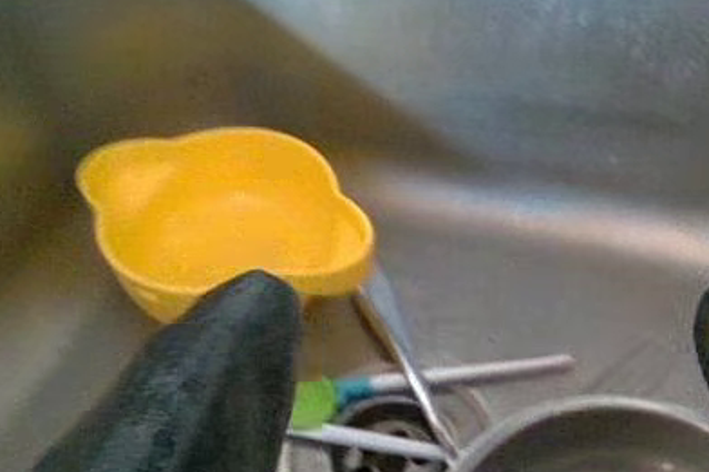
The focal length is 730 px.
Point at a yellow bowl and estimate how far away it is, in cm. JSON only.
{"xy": [194, 210], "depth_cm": 34.1}
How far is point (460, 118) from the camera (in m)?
0.357
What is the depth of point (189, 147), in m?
0.348
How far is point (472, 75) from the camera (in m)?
0.337
